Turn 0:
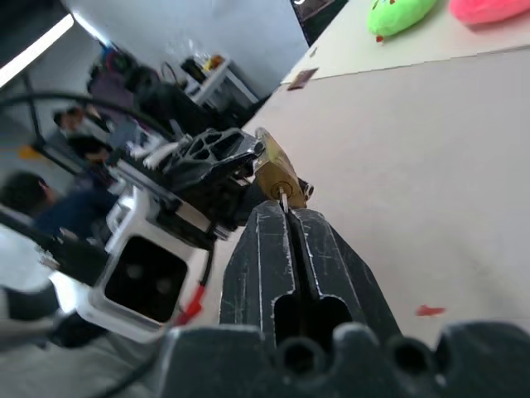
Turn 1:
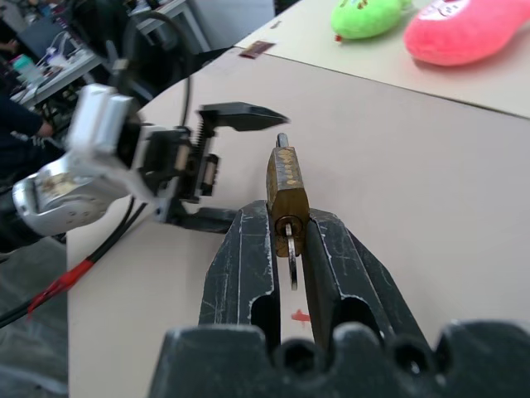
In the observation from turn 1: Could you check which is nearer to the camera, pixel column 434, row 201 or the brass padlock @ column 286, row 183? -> The closer one is the brass padlock @ column 286, row 183.
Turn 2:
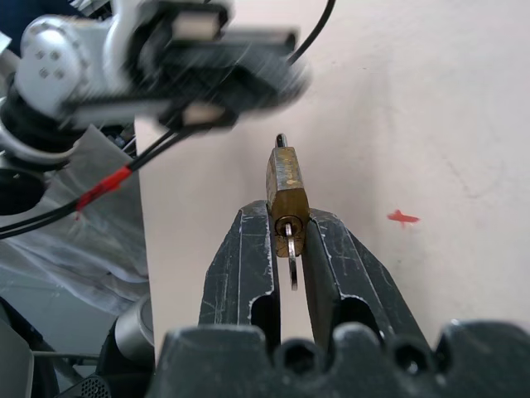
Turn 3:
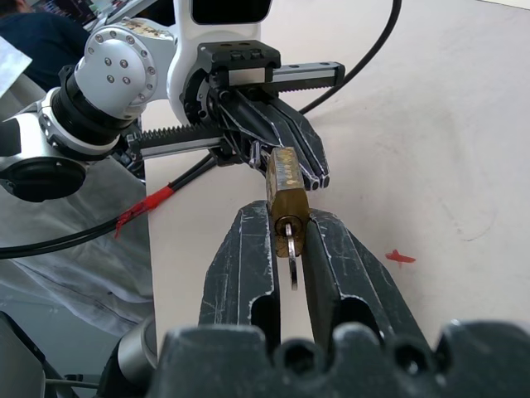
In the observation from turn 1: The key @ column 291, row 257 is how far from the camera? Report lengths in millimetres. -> It's 83mm away.
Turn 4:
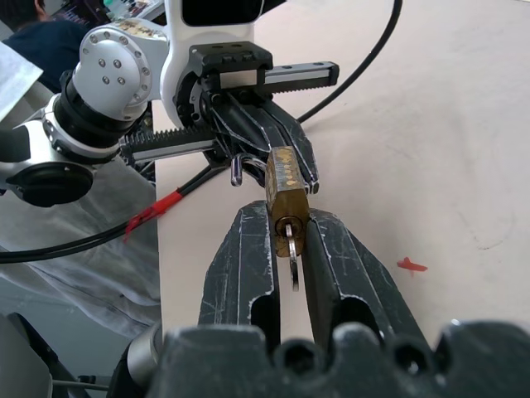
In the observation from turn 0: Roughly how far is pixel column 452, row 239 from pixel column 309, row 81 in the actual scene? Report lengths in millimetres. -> Around 435mm.
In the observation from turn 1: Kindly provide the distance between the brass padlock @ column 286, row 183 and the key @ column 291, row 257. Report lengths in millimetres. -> Roughly 20mm.
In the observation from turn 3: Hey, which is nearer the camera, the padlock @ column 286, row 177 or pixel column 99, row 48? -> I'd say the padlock @ column 286, row 177.
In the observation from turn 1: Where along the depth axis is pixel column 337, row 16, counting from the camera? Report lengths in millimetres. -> Pixel column 337, row 16 sits about 434mm away.
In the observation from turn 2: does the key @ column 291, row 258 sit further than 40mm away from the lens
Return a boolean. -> true
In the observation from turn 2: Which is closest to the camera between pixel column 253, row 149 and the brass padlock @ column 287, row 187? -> Closer: the brass padlock @ column 287, row 187
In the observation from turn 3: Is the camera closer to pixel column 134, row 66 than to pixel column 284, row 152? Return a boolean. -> false
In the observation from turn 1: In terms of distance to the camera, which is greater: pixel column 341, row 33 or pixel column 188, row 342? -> Probably pixel column 341, row 33.
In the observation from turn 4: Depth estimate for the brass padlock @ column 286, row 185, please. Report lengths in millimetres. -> Estimated at 86mm.
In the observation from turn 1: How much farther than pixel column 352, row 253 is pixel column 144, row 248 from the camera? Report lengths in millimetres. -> Around 251mm deeper.
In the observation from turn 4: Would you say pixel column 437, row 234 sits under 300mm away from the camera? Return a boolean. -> true
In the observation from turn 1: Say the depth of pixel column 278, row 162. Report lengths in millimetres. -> Estimated at 101mm.
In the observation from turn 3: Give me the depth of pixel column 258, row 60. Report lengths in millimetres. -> 161mm, roughly.
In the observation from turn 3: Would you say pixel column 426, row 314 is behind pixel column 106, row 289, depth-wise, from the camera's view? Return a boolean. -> false
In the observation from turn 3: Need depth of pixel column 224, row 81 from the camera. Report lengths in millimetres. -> 162mm from the camera.
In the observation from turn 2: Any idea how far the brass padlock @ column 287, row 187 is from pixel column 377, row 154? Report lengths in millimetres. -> About 150mm, straight-line.
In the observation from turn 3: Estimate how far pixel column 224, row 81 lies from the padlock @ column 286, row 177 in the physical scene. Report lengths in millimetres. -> Around 93mm.
